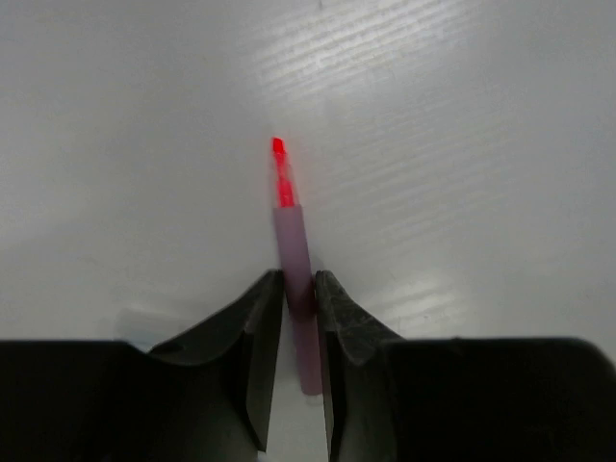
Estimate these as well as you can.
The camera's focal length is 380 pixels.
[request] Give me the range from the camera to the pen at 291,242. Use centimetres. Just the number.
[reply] 14.4
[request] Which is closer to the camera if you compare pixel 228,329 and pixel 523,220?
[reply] pixel 228,329
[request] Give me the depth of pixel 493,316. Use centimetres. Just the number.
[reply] 15.1
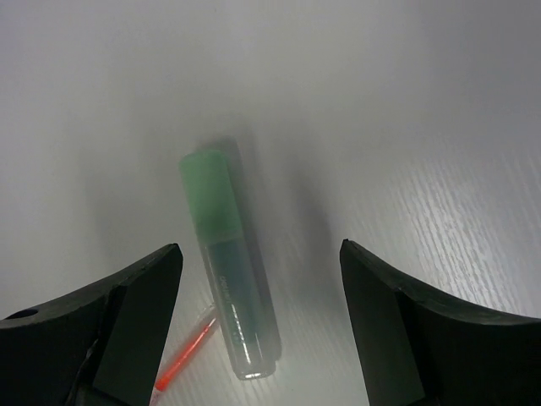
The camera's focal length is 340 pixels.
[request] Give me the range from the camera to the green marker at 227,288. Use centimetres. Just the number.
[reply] 16.5
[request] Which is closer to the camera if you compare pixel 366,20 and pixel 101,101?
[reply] pixel 366,20
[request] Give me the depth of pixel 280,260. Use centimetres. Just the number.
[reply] 17.4
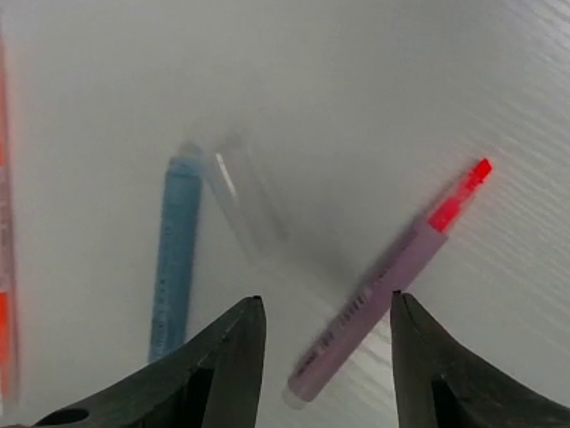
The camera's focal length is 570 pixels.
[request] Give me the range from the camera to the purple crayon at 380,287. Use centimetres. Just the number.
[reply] 18.5
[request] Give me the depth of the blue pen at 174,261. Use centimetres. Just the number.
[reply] 20.5
